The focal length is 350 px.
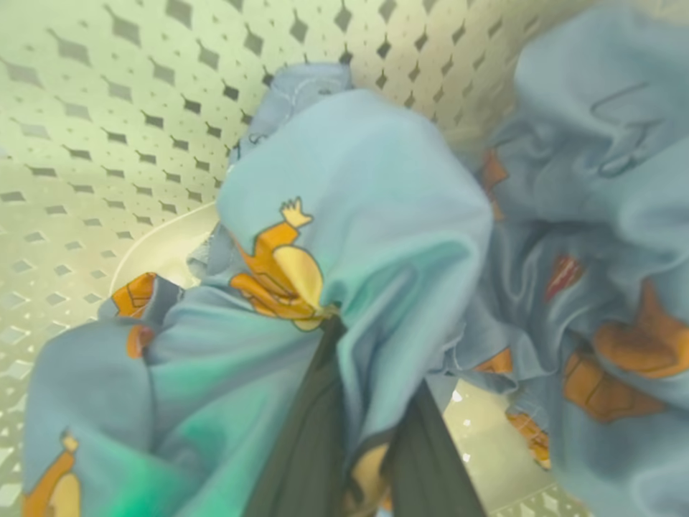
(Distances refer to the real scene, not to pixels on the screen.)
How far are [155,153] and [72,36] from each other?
0.046 metres

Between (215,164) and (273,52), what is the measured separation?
53 millimetres

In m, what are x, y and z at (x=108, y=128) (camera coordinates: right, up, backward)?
(-0.069, 0.038, -0.109)

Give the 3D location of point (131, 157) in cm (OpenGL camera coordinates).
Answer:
(-7.0, 3.3, -12.3)

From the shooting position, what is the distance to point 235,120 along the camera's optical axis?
0.125m

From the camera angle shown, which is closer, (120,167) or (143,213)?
(120,167)

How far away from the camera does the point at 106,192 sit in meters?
0.132

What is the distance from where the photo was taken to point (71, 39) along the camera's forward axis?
82mm

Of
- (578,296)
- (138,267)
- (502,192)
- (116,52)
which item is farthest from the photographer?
(138,267)

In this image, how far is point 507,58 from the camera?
12.1cm

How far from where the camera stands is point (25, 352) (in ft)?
0.414

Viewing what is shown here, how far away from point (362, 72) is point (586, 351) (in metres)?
0.123

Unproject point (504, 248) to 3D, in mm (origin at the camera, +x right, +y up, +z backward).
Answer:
(63, 4, -135)

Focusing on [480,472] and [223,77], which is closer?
[223,77]

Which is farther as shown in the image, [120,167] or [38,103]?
[120,167]

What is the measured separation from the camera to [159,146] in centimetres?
12.4

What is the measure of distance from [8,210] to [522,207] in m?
0.171

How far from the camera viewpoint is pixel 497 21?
0.107 meters

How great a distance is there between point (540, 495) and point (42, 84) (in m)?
0.251

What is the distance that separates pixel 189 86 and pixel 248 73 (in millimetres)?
17

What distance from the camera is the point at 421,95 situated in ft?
0.445

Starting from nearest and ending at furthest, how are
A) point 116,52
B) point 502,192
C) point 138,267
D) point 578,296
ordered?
point 116,52 → point 578,296 → point 502,192 → point 138,267

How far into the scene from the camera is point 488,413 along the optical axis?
17.8cm
